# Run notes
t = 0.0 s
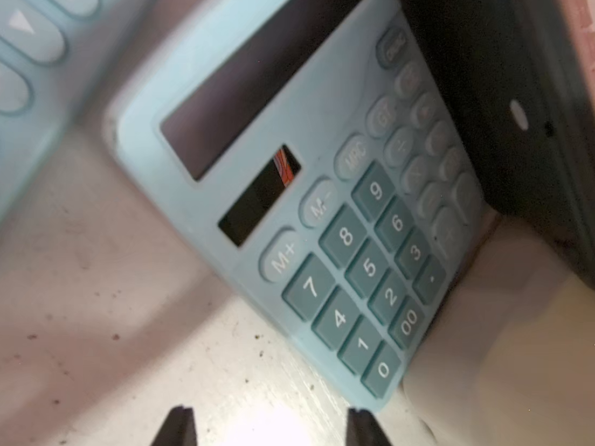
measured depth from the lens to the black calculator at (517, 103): 10.7 cm
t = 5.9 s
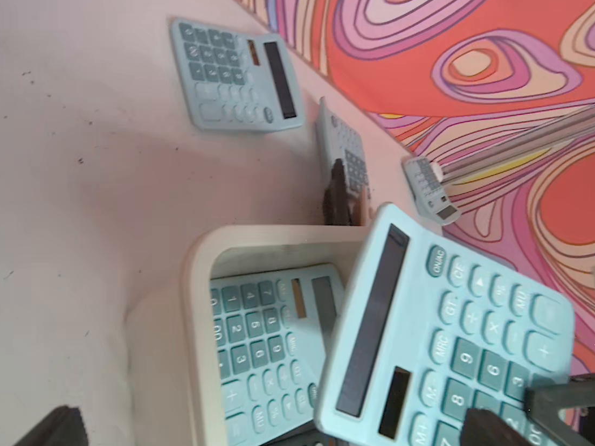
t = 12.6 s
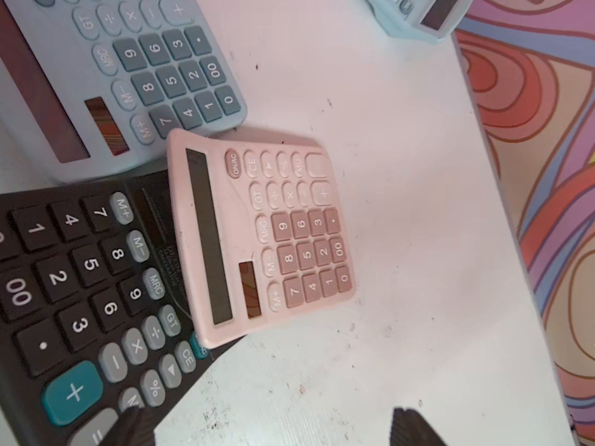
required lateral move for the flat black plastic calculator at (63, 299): Left
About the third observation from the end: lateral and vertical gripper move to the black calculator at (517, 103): 6.6 cm right / 7.0 cm up
